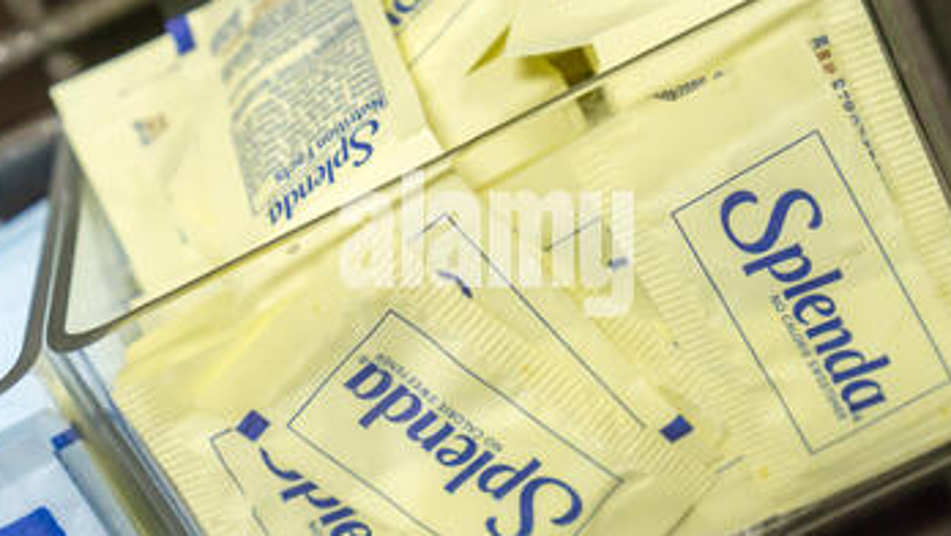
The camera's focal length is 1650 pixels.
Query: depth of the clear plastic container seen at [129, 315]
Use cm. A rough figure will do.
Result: The depth is 18 centimeters.
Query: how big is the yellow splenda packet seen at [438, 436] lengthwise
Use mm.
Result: Somewhere around 61 millimeters.
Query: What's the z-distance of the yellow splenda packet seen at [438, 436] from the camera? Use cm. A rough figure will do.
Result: That's 19 centimeters.
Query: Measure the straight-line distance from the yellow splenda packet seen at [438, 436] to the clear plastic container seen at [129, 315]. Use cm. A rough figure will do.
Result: Somewhere around 4 centimeters.
